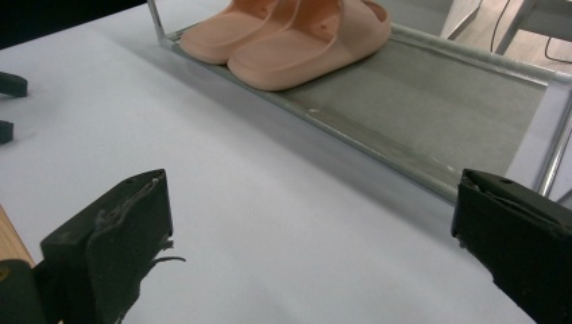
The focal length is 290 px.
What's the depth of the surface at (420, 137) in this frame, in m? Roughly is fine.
0.29
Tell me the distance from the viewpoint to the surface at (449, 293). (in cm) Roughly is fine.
19
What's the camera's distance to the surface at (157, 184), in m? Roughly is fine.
0.08
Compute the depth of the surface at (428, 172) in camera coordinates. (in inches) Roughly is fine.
10
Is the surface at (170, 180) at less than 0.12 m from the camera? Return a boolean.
False
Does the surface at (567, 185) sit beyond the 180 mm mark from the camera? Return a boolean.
True
